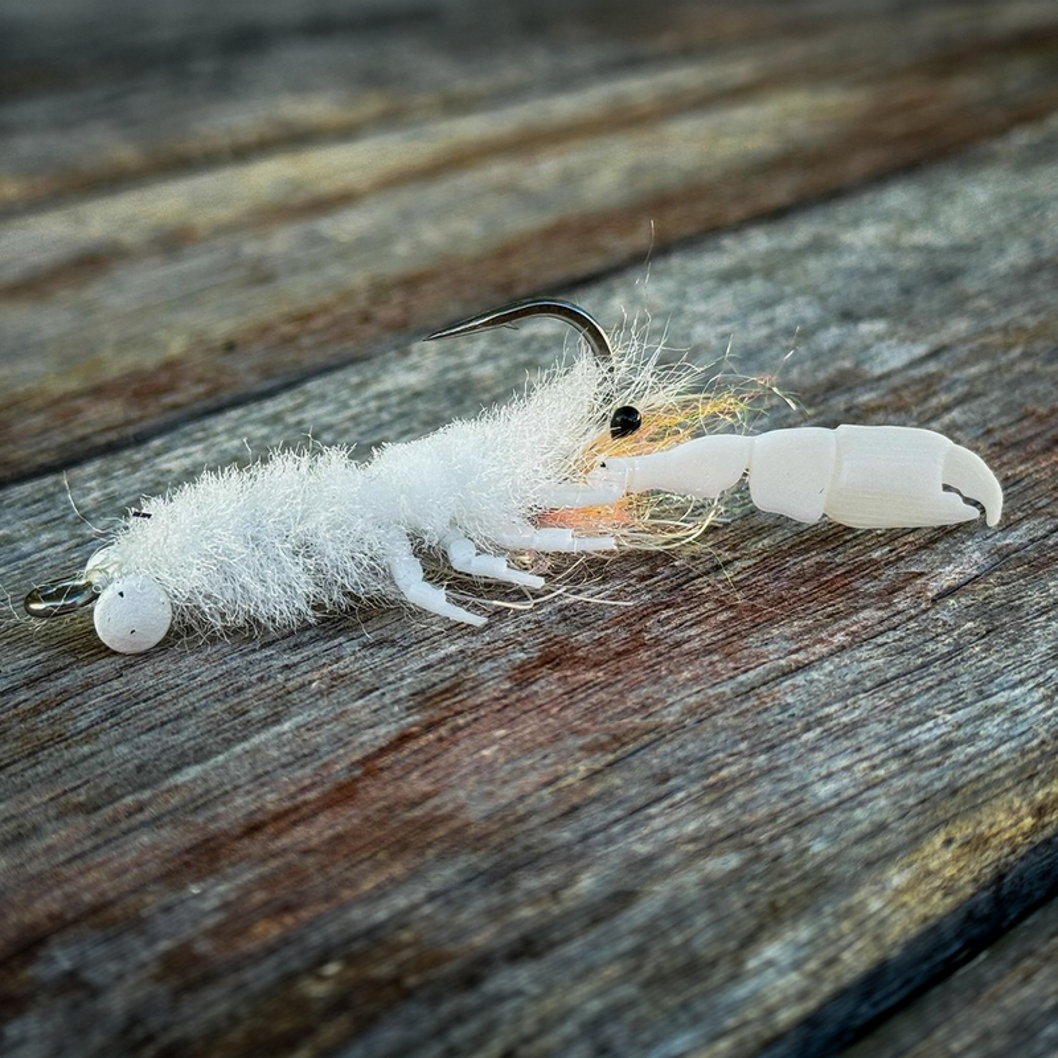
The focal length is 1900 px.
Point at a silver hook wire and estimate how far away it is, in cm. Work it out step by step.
Position in the image: (530, 312)
Edge pixels: (427, 335), (605, 331)
Size in pixels = √((605 - 427)² + (335 - 331)²) = 178 px
Real size ≈ 1.2 cm
Depth = focal length × real size / size in pixels = 1900 × 1.2 / 178 = 12.8 cm
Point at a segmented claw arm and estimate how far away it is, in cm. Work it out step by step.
Position in the image: (824, 474)
Edge pixels: (590, 474), (999, 486)
Size in pixels = √((999 - 590)² + (486 - 474)²) = 409 px
Real size ≈ 2.7 cm
Depth = focal length × real size / size in pixels = 1900 × 2.7 / 409 = 12.5 cm
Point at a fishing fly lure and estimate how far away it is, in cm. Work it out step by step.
Position in the image: (495, 497)
Edge pixels: (25, 603), (977, 458)
Size in pixels = √((977 - 25)² + (603 - 458)²) = 963 px
Real size ≈ 6.4 cm
Depth = focal length × real size / size in pixels = 1900 × 6.4 / 963 = 12.6 cm
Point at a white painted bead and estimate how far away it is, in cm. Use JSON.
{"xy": [132, 614], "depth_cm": 12.1}
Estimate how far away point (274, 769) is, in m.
0.112
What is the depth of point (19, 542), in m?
0.134
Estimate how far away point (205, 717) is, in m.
0.116
